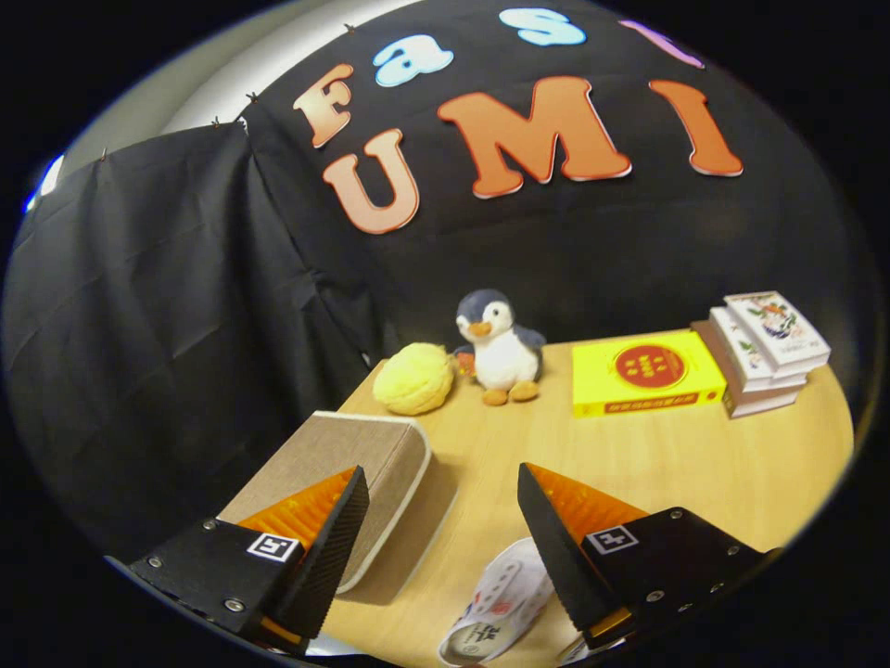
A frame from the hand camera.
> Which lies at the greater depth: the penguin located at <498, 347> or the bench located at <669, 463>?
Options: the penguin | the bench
the penguin
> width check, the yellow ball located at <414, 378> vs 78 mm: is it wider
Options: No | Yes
Yes
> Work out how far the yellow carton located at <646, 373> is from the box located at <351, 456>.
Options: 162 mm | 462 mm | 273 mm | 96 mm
462 mm
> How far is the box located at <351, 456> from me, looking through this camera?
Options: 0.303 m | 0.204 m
0.303 m
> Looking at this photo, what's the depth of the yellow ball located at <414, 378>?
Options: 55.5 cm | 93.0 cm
55.5 cm
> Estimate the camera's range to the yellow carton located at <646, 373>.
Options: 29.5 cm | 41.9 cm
41.9 cm
